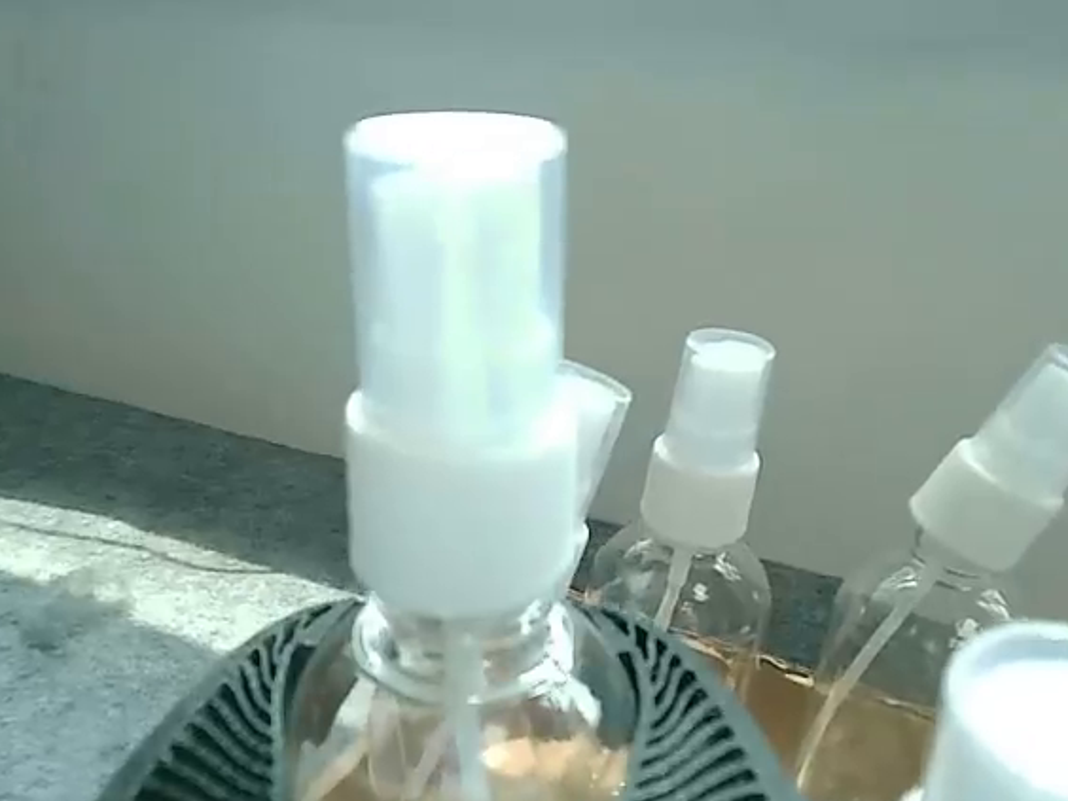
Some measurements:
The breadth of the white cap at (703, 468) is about 0.018 m.
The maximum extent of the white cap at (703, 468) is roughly 0.044 m.
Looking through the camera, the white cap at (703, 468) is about 0.170 m away.
